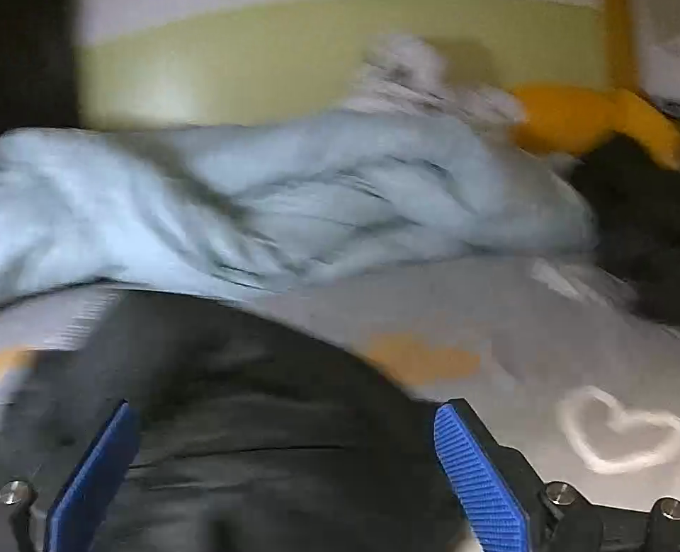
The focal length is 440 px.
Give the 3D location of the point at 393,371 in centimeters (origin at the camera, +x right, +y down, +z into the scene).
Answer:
(5.8, 10.2, 45.7)

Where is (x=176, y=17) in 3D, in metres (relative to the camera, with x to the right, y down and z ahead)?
(-0.382, -0.643, 0.878)

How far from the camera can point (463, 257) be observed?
2.409 ft

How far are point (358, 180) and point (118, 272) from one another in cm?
46.1

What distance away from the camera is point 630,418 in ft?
1.081

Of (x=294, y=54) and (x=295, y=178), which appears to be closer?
(x=295, y=178)

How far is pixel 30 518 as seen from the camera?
0.181ft

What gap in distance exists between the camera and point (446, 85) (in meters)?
0.833

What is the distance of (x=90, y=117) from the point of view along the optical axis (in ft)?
3.123

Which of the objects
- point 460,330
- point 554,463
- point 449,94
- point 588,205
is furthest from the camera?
point 449,94

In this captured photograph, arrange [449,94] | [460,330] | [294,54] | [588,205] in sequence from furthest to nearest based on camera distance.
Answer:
[294,54] → [449,94] → [588,205] → [460,330]

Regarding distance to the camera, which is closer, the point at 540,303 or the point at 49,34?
the point at 540,303

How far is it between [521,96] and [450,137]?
0.365 meters

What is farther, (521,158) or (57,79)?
(57,79)

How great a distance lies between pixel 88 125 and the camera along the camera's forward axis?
0.960 m

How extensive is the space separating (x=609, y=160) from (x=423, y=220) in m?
0.443

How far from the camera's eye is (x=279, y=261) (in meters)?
0.659

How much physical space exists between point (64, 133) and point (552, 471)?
902mm

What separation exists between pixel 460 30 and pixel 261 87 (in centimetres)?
52.3

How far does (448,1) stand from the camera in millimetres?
911

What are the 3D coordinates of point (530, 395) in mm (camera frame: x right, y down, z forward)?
(192, 116, 393)

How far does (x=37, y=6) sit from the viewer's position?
75.2cm

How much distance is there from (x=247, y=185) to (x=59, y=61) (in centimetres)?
68.2
